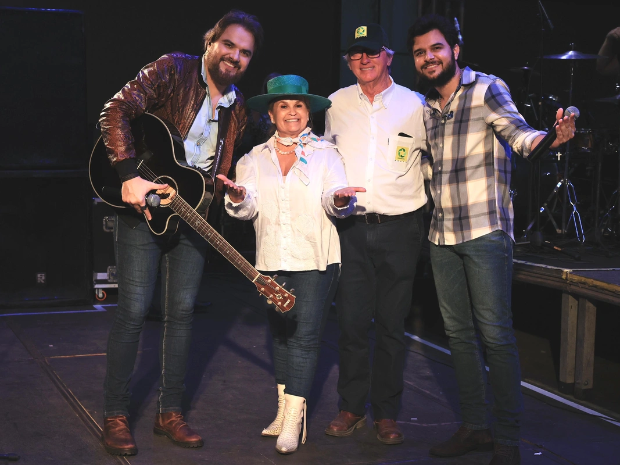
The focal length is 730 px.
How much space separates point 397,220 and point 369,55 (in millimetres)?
787

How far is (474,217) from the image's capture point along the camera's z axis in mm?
3133

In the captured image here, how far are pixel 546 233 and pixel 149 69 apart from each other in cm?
701

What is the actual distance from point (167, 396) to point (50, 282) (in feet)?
11.8

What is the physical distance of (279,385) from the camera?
11.3 ft

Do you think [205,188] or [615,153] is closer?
[205,188]

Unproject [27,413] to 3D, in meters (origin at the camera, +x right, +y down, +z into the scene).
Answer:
(-1.44, 0.92, 3.73)

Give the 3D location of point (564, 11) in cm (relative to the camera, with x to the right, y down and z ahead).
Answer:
(399, -347, 1140)

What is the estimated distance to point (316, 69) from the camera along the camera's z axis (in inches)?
383

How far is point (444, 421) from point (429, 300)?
3182 mm

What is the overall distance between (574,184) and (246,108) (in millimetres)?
7058

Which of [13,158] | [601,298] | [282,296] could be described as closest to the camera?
[282,296]

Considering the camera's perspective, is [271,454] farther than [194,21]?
No

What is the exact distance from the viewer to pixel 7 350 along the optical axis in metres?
4.99

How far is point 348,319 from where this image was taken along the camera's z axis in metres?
3.55

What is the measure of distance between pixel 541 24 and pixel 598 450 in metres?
4.35

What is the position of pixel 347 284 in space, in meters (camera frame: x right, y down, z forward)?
(0.18, 0.25, 3.52)

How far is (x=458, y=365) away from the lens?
3330mm

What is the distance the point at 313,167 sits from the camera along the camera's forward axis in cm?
325

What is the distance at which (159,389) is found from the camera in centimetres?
343

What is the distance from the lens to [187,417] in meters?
3.75

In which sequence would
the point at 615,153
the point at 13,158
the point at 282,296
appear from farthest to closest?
1. the point at 615,153
2. the point at 13,158
3. the point at 282,296
